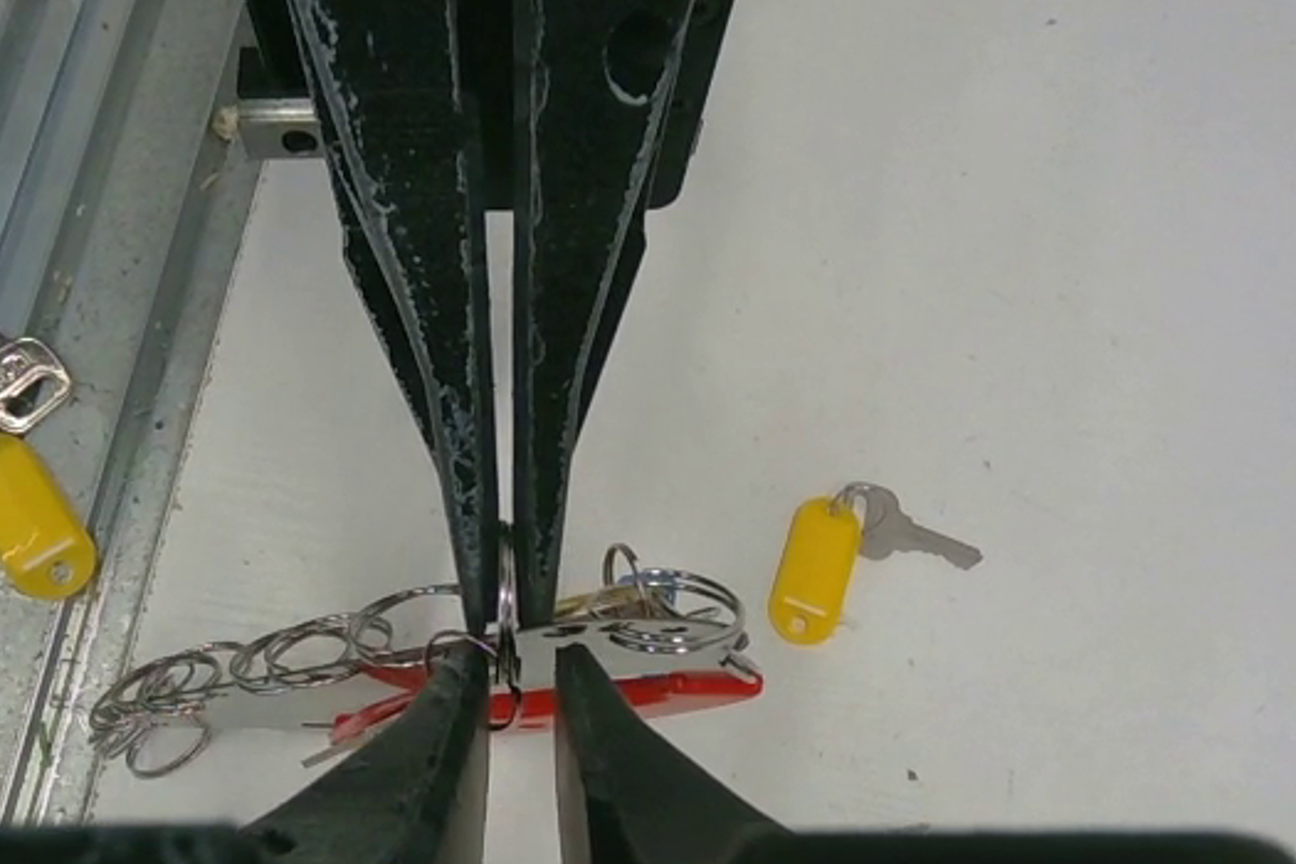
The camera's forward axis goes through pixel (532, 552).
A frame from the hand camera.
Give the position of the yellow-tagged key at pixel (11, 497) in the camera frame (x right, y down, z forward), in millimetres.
(-135, -14, 248)
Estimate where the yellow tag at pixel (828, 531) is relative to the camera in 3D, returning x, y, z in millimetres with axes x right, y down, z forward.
(93, -6, 300)
